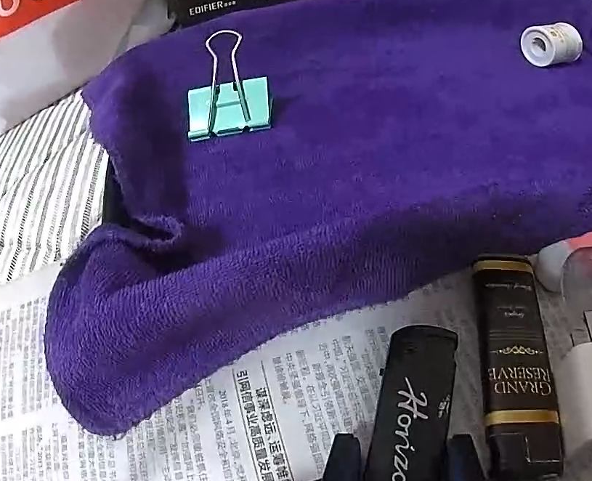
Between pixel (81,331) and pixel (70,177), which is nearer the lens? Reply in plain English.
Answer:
Pixel (81,331) is the nearer one.
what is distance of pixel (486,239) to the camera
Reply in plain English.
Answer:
Around 13.7 centimeters.
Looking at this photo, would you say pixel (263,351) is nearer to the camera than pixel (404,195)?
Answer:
yes
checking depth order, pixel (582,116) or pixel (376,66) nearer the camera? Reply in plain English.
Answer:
Pixel (582,116) is nearer.
